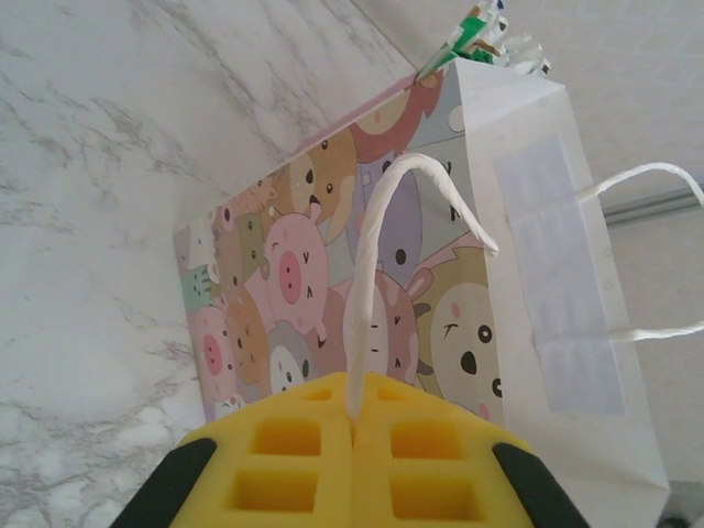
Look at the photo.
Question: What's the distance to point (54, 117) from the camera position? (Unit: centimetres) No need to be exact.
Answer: 30

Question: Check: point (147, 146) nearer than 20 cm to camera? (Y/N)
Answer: N

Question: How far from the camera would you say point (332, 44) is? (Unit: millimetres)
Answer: 520

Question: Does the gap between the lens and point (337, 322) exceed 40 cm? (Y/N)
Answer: N

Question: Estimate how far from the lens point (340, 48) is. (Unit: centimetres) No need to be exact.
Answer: 53

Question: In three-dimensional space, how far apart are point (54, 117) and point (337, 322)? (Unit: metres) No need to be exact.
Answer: 0.26

